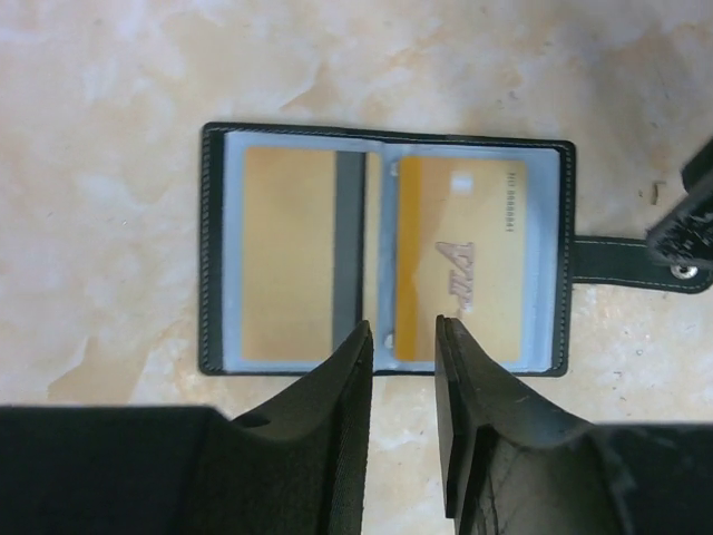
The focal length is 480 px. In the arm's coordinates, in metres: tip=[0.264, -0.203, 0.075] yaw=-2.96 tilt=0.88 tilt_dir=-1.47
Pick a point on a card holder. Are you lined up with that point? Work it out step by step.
Card holder: at (393, 229)
Spot straight below the gripper: (397, 313)
Error right in the image ≈ -0.002 m
Error up in the image ≈ 0.036 m
Image right, in the arm's axes = (cos(yaw), sin(yaw)) = (cos(-2.96), sin(-2.96)) = (-0.984, -0.181)
Image up, in the arm's axes = (-sin(yaw), cos(yaw)) = (0.181, -0.984)
Move = error right × image right + error up × image up = -0.002 × (-0.984, -0.181) + 0.036 × (0.181, -0.984) = (0.008, -0.035) m
Target = tip + move = (0.264, -0.203) + (0.008, -0.035) = (0.272, -0.238) m
Length of the move = √(0.008² + (-0.035)²) = 0.036 m
Lined up (within 0.02 m)? 0.036 ≥ 0.02, so no
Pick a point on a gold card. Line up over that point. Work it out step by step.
Gold card: at (462, 195)
Spot straight below the gripper: (397, 313)
Error right in the image ≈ 0.029 m
Error up in the image ≈ 0.051 m
Image right, in the arm's axes = (cos(yaw), sin(yaw)) = (cos(-2.96), sin(-2.96)) = (-0.984, -0.181)
Image up, in the arm's axes = (-sin(yaw), cos(yaw)) = (0.181, -0.984)
Move = error right × image right + error up × image up = 0.029 × (-0.984, -0.181) + 0.051 × (0.181, -0.984) = (-0.019, -0.055) m
Target = tip + move = (0.264, -0.203) + (-0.019, -0.055) = (0.245, -0.258) m
Length of the move = √((-0.019)² + (-0.055)²) = 0.058 m
Lined up already (within 0.02 m)? 0.058 ≥ 0.02, so no
